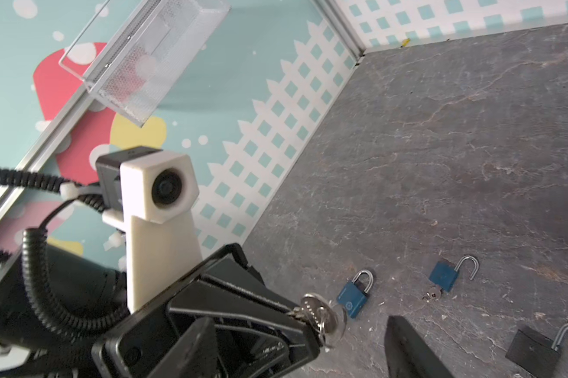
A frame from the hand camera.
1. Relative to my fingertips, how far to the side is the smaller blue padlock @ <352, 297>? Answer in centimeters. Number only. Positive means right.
8
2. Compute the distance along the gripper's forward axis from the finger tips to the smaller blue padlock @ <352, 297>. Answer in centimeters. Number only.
23
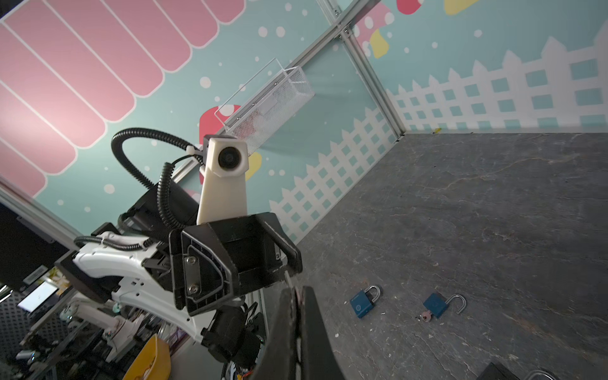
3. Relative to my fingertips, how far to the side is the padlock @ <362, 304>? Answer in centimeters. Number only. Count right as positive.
12
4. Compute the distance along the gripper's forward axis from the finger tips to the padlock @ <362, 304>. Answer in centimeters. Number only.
20
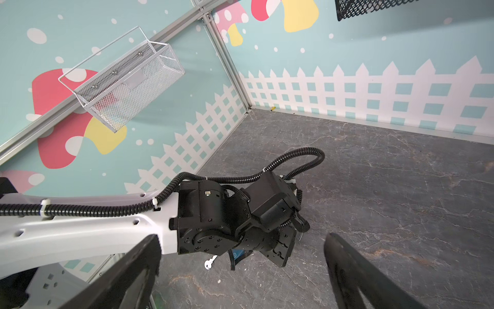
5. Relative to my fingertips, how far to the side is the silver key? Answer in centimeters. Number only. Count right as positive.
-9
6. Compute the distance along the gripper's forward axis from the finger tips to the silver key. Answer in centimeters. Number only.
22
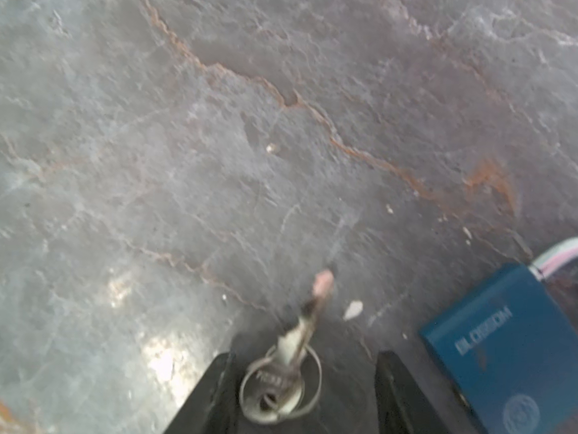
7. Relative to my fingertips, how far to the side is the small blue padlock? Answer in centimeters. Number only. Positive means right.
6
